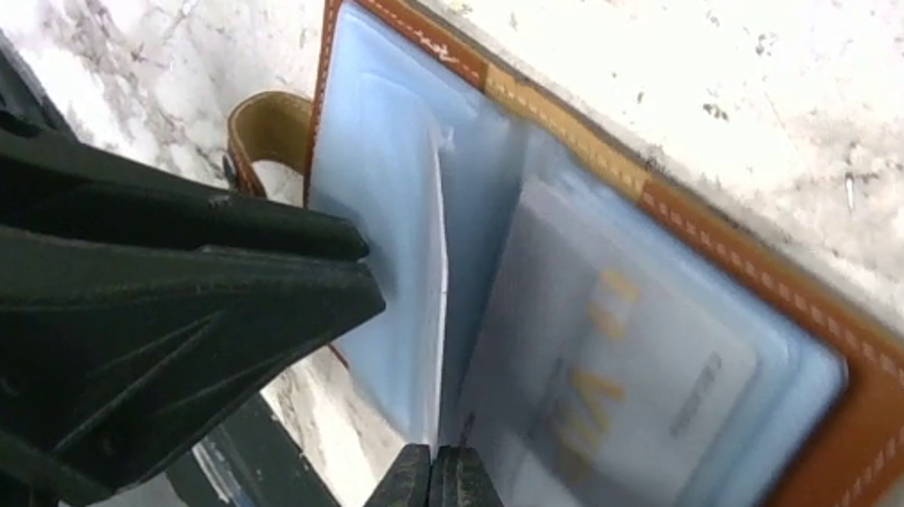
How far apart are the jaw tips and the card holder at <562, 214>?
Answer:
2.0 in
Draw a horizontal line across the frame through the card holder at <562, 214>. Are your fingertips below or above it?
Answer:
below
